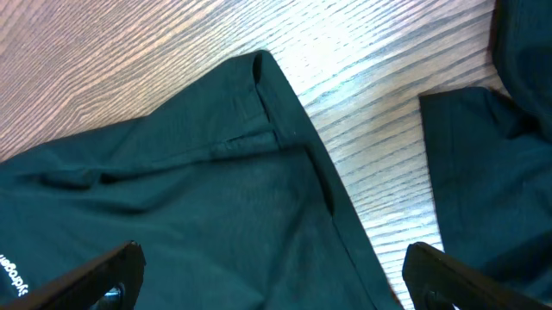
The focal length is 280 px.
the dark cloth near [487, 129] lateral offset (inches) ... 5.7 right
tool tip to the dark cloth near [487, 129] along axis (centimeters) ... 10.6
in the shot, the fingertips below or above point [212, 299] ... above
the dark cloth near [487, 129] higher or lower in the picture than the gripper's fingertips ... higher
